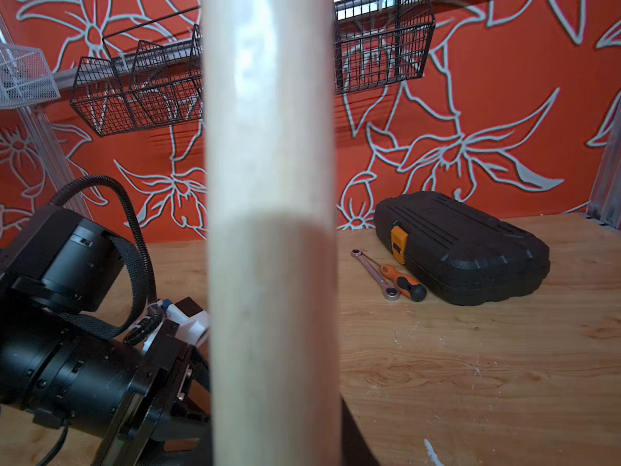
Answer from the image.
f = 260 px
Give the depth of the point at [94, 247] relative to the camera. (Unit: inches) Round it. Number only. 7
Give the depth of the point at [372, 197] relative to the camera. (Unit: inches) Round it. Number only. 24
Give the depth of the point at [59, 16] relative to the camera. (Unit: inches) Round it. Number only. 19
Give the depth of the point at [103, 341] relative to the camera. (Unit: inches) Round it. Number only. 7
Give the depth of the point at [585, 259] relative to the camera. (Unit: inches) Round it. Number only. 18
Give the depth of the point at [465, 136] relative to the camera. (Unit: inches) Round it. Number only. 22
